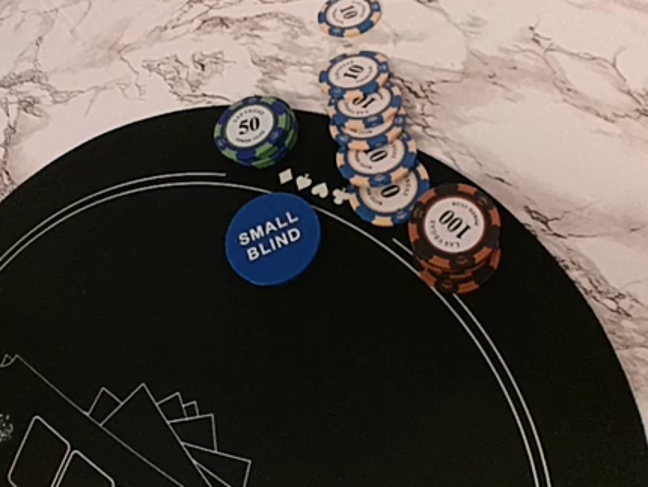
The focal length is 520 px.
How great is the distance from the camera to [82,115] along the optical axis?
33.5 centimetres

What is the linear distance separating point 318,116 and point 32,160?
214 millimetres

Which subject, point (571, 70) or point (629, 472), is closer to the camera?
point (629, 472)

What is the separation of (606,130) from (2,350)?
1.210 ft

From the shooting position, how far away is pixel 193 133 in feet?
0.973

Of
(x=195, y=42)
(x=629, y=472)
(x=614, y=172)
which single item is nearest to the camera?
(x=629, y=472)

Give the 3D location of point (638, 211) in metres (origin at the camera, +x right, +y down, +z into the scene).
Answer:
(0.151, -0.017, 0.220)

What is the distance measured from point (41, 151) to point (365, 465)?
0.987 ft

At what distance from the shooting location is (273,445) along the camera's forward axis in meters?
0.218

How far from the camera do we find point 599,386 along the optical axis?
194 mm

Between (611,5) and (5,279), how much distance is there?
1.388ft

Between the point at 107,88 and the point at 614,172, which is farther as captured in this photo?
the point at 107,88

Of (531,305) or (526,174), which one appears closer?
(531,305)

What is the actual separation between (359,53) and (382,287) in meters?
0.141

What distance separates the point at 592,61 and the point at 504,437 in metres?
0.210

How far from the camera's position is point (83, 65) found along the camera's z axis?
14.11 inches

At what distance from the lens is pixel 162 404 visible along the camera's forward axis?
237 millimetres

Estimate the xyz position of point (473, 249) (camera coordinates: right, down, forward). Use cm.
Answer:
(6.3, 0.2, 21.3)

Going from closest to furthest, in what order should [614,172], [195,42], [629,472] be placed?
[629,472]
[614,172]
[195,42]

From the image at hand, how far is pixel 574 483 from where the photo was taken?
18.2 centimetres

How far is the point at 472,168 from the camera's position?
0.816ft

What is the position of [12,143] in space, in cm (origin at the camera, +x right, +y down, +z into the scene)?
(-23.9, -7.8, 34.7)

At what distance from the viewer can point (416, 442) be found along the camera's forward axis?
0.204 metres
